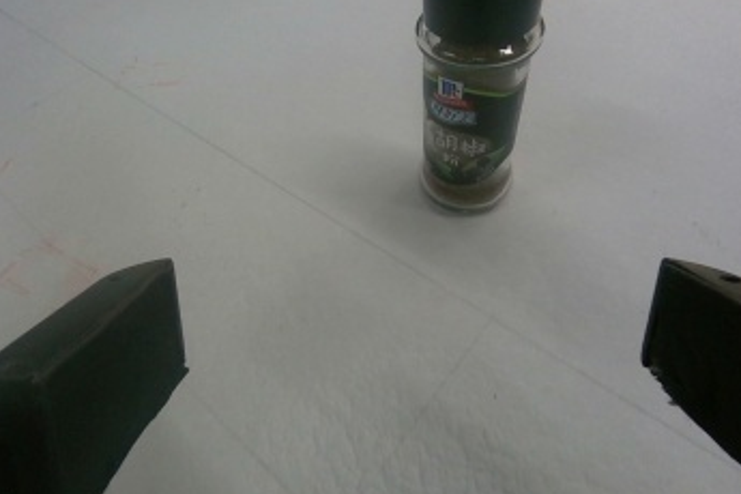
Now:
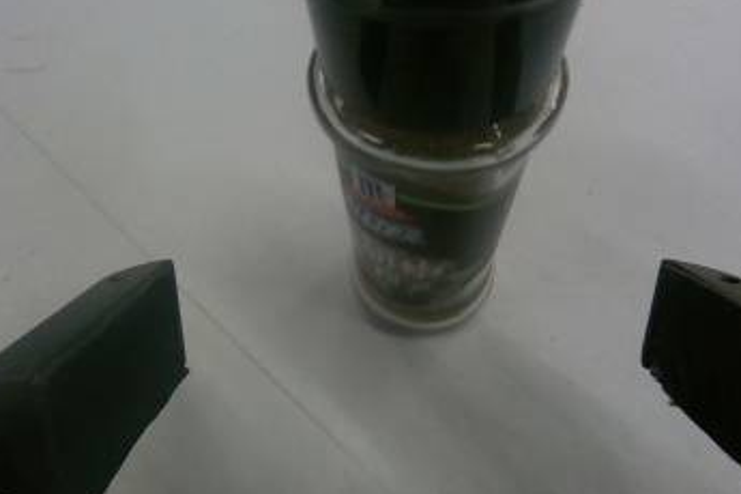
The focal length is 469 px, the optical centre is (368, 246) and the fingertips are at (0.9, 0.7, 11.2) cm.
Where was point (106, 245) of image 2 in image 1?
[249, 183]
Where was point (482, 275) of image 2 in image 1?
[506, 165]
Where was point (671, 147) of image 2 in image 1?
[624, 102]
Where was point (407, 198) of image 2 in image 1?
[468, 90]
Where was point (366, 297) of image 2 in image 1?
[430, 192]
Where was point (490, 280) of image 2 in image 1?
[511, 177]
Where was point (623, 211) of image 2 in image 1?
[595, 140]
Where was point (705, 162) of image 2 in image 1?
[648, 110]
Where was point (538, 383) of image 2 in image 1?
[546, 236]
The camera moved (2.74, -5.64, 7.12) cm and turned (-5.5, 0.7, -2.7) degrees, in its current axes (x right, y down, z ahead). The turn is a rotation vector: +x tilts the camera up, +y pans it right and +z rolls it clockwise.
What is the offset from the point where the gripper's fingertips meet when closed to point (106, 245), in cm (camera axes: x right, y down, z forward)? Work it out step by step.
Same point in image 1: (249, 183)
Lens distortion: small
Without the rotation = (249, 183) rotated by (5.5, -0.7, 2.7) degrees = (245, 130)
Parallax in x = 245 - 106 = 139 px
Pixels from centre = 245 - 368 = -123 px
Depth = (focal length * move right - pixels from centre * move ahead) / parallax = (469 * 2.74 - (-123) * 7.12) / 139 = (1285.06 - (-875.76)) / 139 = 2160.82 / 139 = 15.5 cm
Right of the camera = (x - centre x) * depth / focal length = (106 - 368) * 15.5 / 469 = -8.7 cm
Down from the camera = (y - centre y) * depth / focal length = (245 - 246) * 15.5 / 469 = 0.0 cm
Offset = (right, down, depth) - fingertips = (-8.7, 0.0, 15.5) - (0.9, 0.7, 11.2) = (-9.6, -0.7, 4.3) cm
Between the fingers? no
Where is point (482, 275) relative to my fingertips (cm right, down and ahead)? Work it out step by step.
Same point in image 1: (506, 165)
Lens distortion: small
Without the rotation = (506, 165) rotated by (5.5, -0.7, 2.7) degrees = (507, 125)
Parallax in y = 125 - 275 = -150 px
Pixels from centre = 125 - 246 = -121 px
Depth = (focal length * move down - pixels from centre * move ahead) / parallax = (469 * (-5.64) - (-121) * 7.12) / (-150) = (-2645.16 - (-861.52)) / (-150) = -1783.64 / (-150) = 11.9 cm
Right of the camera = (x - centre x) * depth / focal length = (482 - 368) * 11.9 / 469 = 2.9 cm
Down from the camera = (y - centre y) * depth / focal length = (275 - 246) * 11.9 / 469 = 0.7 cm
Offset = (right, down, depth) - fingertips = (2.9, 0.7, 11.9) - (0.9, 0.7, 11.2) = (2.0, 0.0, 0.7) cm
Between the fingers? maybe
